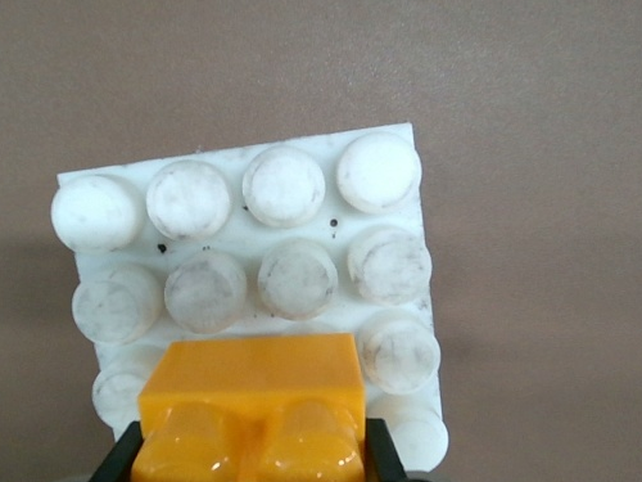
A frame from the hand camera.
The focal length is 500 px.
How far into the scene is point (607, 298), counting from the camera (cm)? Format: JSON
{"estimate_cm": 19.9}
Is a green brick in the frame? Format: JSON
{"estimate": false}
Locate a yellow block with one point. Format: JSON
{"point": [251, 433]}
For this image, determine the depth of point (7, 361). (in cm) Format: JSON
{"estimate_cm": 18.4}
